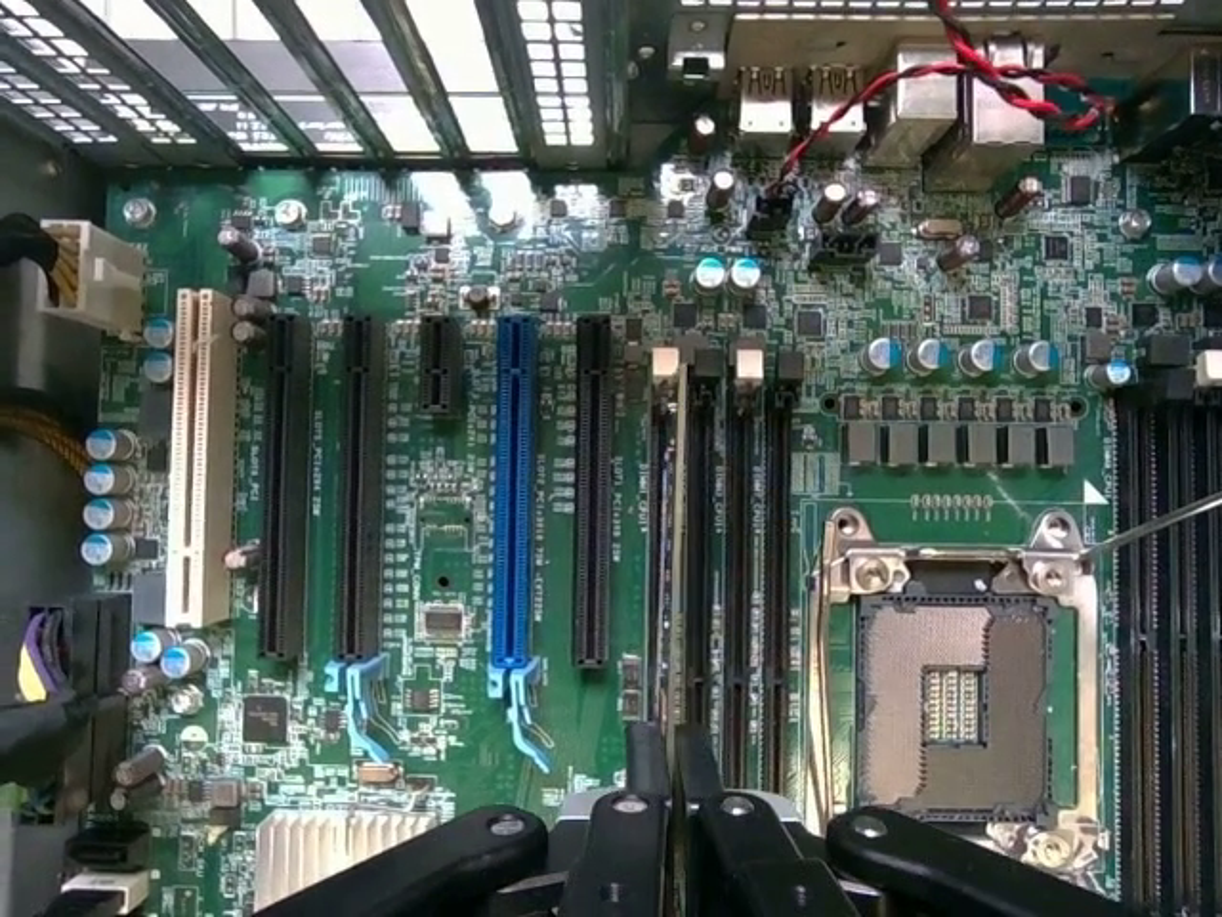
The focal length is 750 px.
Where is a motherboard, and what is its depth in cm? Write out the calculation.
Position in the image: (489, 469)
Edge pixels: (86, 544), (1138, 520)
Size in the image = √((1138 - 86)² + (544 - 520)²) = 1052 px
True size ≈ 27.4 cm
Depth = focal length · true size / size in the image = 750 · 27.4 / 1052 = 19.5 cm
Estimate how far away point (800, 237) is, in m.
0.20
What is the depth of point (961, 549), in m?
0.20
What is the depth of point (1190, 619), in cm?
19.5
